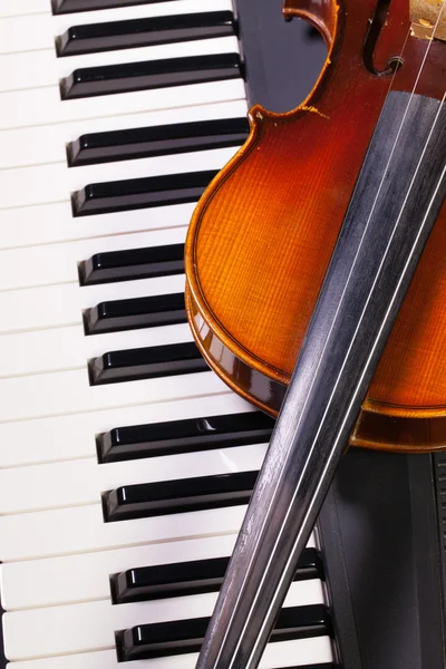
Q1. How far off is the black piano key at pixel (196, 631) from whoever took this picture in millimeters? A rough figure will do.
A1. 686 mm

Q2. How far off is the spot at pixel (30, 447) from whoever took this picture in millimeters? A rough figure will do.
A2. 714 mm

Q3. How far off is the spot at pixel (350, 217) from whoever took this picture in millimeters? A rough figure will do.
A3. 683 mm

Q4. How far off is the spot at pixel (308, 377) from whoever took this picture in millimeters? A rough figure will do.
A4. 650 mm

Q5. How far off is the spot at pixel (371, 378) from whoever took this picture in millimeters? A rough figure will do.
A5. 655 mm

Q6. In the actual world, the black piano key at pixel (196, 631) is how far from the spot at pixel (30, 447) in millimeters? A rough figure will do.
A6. 112 mm

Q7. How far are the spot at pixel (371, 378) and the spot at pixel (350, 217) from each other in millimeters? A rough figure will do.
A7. 75 mm

